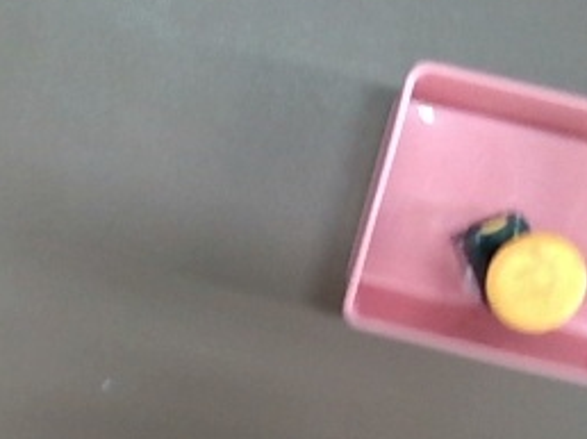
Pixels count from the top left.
The width of the yellow cap at (538, 271) is thirty-nine millimetres.
The range from the camera to the yellow cap at (538, 271) is three hundred forty-eight millimetres.
